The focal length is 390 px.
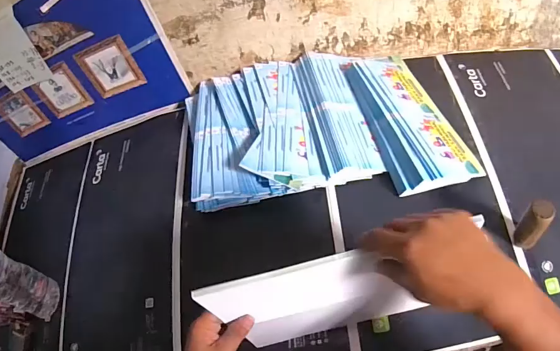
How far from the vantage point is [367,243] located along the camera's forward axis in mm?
343

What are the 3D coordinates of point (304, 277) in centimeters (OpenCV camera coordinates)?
(2.5, 10.3, 38.0)

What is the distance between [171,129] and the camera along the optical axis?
0.86 metres

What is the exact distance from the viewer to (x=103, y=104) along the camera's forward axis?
867 mm

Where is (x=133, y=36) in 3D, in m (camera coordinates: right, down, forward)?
(-0.304, -0.294, 0.722)

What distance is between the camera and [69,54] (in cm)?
72.6

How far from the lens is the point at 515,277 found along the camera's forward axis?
0.26 metres

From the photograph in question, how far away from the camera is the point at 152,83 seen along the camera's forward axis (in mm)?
834

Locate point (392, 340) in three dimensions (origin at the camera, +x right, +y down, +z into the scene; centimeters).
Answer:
(16.2, 23.8, 50.7)

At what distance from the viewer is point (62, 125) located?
897mm

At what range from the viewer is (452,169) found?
0.58 meters

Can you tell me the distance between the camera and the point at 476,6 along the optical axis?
2.269 ft
